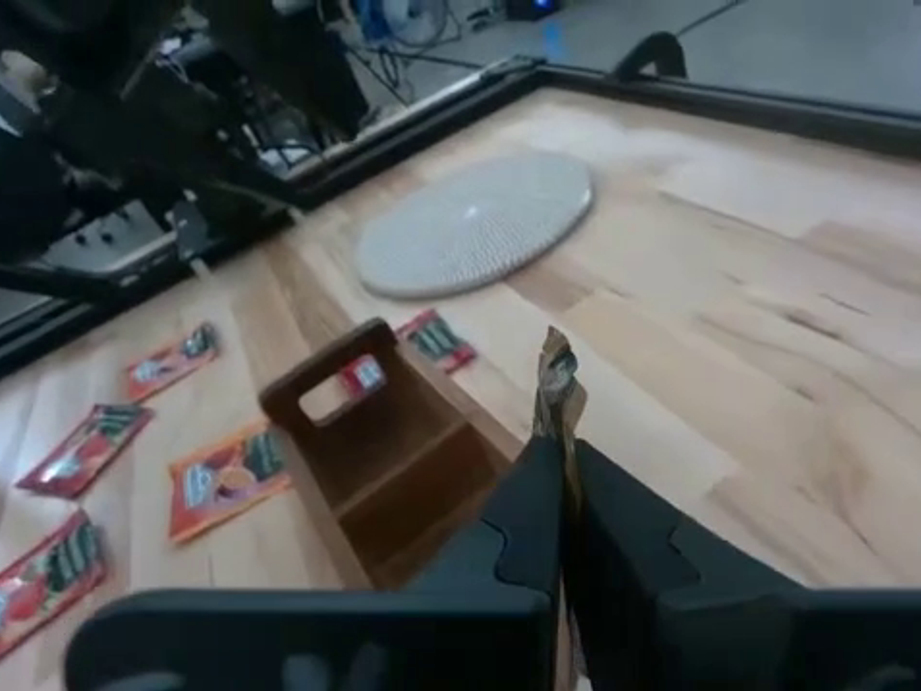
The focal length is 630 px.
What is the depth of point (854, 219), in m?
0.343
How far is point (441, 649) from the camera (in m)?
0.036
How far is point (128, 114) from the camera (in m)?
0.216
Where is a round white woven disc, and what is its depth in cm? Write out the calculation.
Location: (485, 219)
Opposite edges: (359, 276), (590, 177)
Size in the image = √((590 - 359)² + (276 - 177)²) = 251 px
Actual size ≈ 18.9 cm
Depth = focal length · actual size / size in the image = 630 · 18.9 / 251 = 47.4 cm
